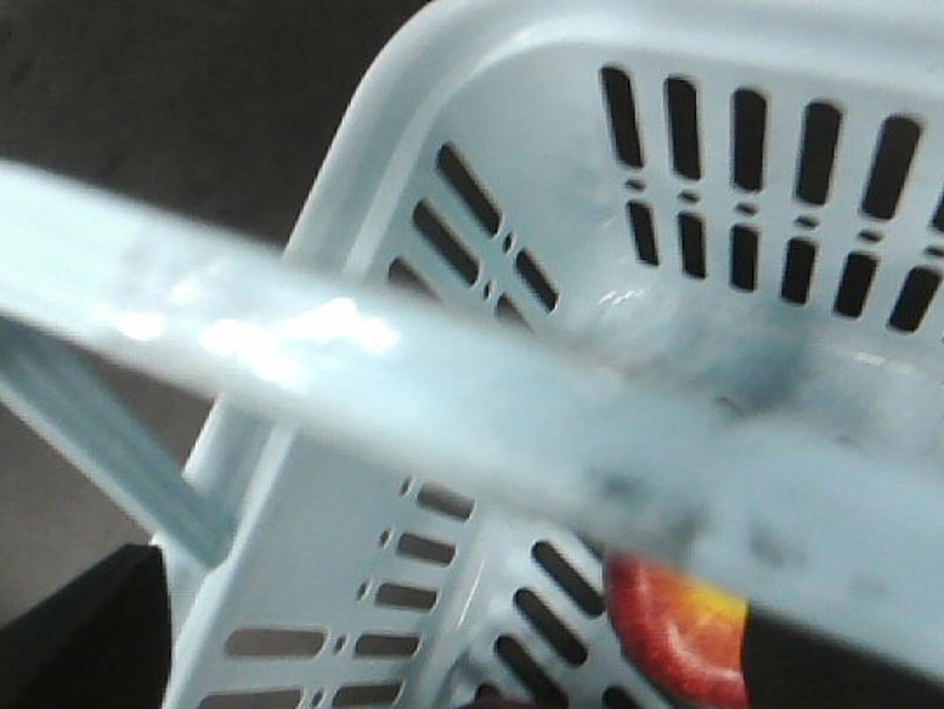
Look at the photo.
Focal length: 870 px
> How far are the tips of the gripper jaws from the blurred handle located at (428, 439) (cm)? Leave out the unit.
5.0
